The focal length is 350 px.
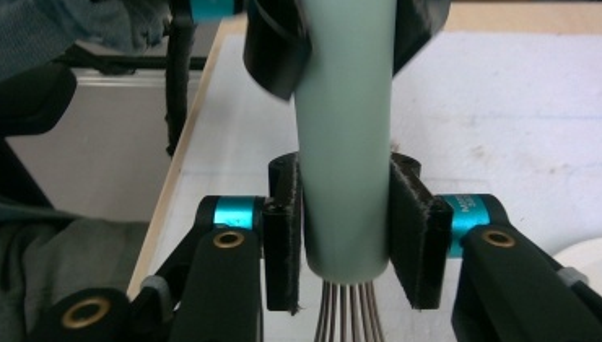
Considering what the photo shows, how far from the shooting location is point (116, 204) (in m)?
1.047

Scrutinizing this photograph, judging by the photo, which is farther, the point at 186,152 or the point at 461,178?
the point at 186,152

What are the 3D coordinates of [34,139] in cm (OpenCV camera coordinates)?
(-92.0, -11.0, 121.9)

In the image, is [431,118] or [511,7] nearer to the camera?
[431,118]

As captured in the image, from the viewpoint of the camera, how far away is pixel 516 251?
6.4 centimetres

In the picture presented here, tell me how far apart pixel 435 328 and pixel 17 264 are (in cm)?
34.6

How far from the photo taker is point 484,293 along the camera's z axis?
60 millimetres

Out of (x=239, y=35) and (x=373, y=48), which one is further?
(x=239, y=35)

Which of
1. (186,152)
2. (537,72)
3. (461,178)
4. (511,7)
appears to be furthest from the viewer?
(511,7)

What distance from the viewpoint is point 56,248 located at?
0.319m

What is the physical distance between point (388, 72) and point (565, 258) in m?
0.218

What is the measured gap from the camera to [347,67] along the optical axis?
0.073 metres

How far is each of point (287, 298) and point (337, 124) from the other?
41 mm

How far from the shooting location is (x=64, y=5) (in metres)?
0.232

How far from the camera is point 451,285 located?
0.724 feet

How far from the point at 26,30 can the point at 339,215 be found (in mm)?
273

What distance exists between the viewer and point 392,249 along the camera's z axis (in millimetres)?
93

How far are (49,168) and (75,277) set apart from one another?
103.8 cm

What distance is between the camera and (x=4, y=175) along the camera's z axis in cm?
39.2

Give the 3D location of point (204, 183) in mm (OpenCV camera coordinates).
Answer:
(-75, 9, 277)

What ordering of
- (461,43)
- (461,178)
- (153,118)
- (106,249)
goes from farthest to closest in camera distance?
(153,118) → (461,43) → (106,249) → (461,178)

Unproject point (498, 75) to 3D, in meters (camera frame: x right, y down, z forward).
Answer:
(0.195, -0.094, 0.345)

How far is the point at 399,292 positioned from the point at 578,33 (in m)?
0.400
